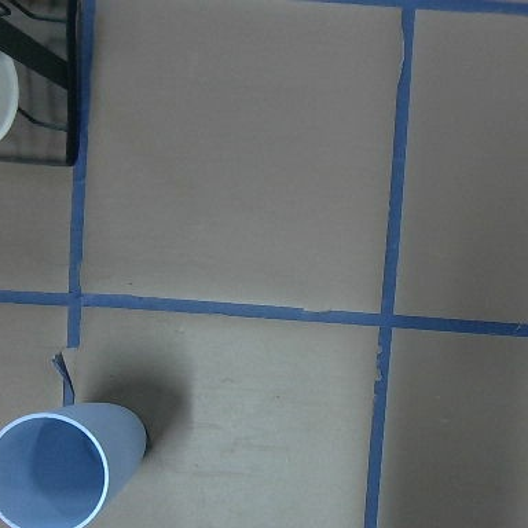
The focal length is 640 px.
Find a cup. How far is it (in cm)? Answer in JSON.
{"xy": [57, 464], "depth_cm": 46.6}
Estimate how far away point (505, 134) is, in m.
0.48
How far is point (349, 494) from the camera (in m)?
0.50
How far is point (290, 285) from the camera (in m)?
0.49
